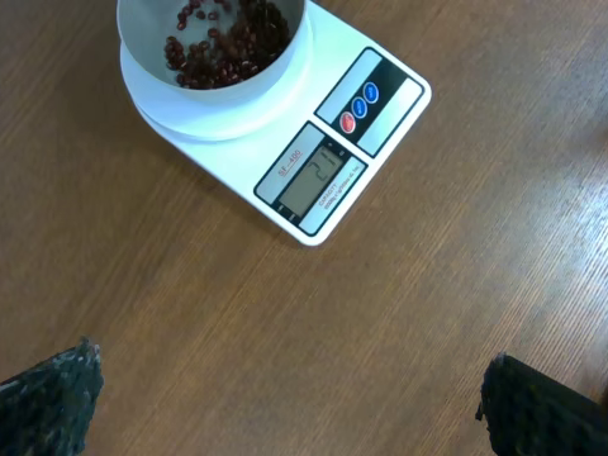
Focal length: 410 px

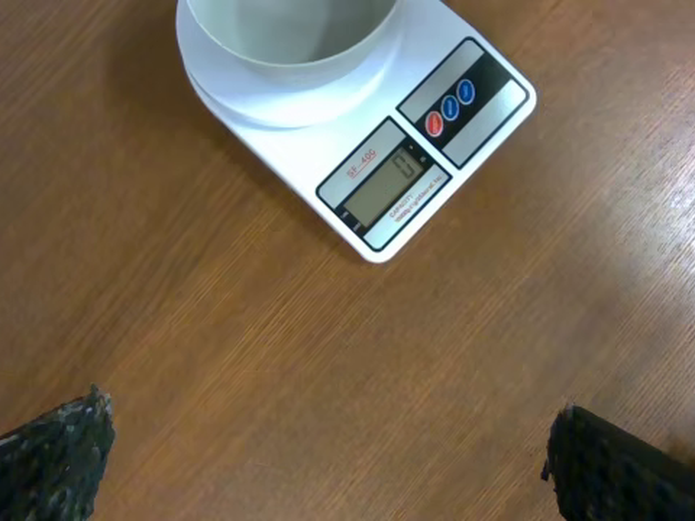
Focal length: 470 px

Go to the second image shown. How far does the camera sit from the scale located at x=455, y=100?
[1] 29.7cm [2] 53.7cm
1
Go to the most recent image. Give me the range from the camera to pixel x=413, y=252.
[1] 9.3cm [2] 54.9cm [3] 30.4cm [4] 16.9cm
3
